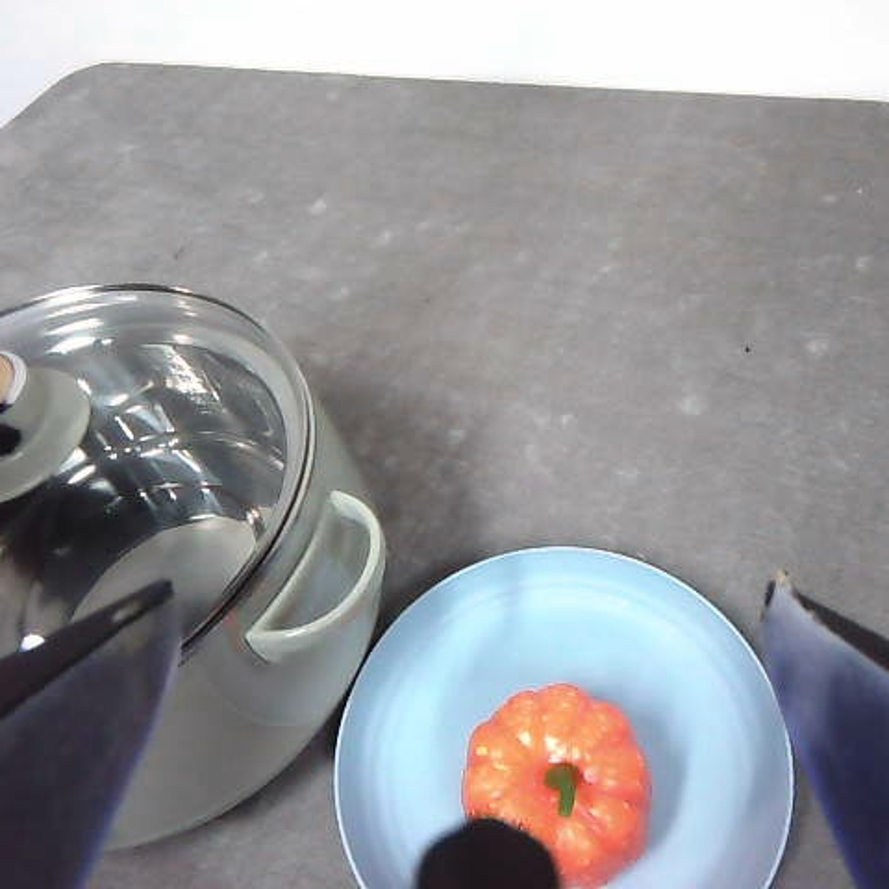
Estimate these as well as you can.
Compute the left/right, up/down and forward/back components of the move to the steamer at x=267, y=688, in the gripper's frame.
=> 8.3 centimeters left; 14.2 centimeters down; 16.4 centimeters forward
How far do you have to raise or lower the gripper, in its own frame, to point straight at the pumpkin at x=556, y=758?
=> 16.5 centimeters down
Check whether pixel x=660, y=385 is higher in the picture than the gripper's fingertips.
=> yes
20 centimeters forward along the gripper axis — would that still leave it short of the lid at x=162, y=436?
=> yes
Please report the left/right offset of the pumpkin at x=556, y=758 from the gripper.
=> 3.3 centimeters right
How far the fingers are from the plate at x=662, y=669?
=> 29.5 centimeters
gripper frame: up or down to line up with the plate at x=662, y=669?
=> down
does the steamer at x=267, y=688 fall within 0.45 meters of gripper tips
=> yes
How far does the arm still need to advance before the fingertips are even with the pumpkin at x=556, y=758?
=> 14.8 centimeters
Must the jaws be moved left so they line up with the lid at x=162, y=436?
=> yes
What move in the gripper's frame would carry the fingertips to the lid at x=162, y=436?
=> 17.0 centimeters left; 9.1 centimeters down; 31.4 centimeters forward
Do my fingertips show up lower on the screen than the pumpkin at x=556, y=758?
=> no
